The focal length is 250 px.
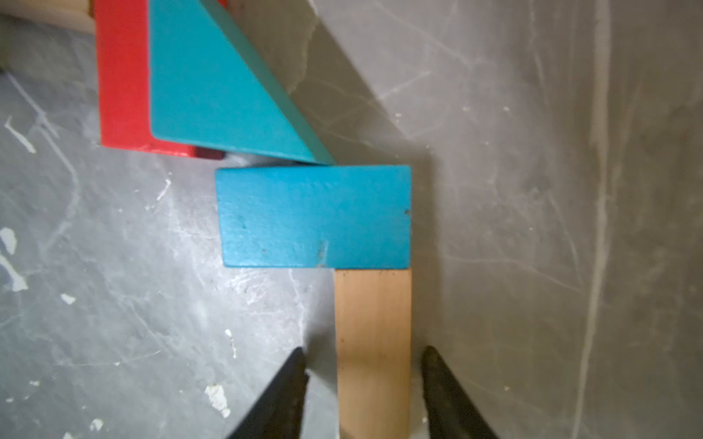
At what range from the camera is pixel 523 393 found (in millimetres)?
95

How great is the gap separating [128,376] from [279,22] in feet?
0.462

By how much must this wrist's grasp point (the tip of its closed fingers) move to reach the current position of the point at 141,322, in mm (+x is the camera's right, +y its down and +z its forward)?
(-85, -12, 3)

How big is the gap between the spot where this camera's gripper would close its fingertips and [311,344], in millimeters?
18

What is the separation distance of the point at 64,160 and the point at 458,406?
0.151 meters

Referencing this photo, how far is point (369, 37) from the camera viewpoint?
3.10 inches

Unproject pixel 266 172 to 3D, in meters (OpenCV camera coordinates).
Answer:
(-0.025, -0.013, 0.071)

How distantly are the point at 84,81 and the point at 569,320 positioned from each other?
0.190 m

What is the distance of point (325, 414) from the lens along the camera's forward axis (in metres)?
0.100

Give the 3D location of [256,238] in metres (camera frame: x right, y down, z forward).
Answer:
(-0.029, 0.005, 0.074)

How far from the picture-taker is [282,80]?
0.266ft

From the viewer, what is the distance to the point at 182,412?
0.104m

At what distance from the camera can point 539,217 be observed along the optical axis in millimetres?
86

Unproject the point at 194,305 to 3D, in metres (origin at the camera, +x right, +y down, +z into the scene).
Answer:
(-0.062, 0.031, 0.096)

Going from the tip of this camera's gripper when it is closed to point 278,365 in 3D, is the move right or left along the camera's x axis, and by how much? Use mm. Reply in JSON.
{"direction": "left", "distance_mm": 31}

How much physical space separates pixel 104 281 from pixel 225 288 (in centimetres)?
4.9

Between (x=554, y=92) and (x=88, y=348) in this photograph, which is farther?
(x=88, y=348)

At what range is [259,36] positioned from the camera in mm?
79

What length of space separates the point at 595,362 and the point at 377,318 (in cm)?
8.7

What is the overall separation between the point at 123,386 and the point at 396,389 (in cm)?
11.4

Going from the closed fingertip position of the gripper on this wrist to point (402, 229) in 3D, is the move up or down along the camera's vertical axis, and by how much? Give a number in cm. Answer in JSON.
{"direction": "up", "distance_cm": 4.8}

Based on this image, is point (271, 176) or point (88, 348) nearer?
point (271, 176)

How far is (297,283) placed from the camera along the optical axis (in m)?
0.093

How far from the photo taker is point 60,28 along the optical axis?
0.083 meters
